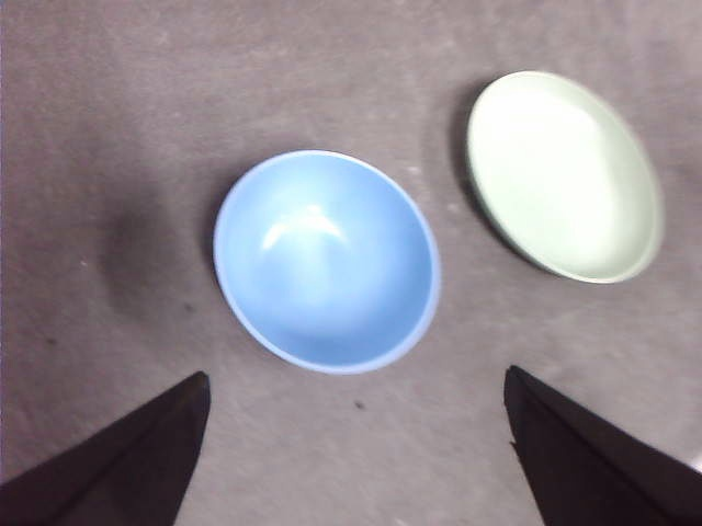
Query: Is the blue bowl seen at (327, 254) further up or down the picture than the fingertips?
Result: In the picture, the blue bowl seen at (327, 254) appears further up.
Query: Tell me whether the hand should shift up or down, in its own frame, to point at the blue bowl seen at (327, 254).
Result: Shift down.
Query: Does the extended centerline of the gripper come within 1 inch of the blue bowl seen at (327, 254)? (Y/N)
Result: N.
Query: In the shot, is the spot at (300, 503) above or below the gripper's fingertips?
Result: The spot at (300, 503) appears below the gripper's fingertips in the shot.
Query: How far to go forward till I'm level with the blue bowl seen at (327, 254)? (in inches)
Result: Roughly 8.5 inches ahead of the tips.
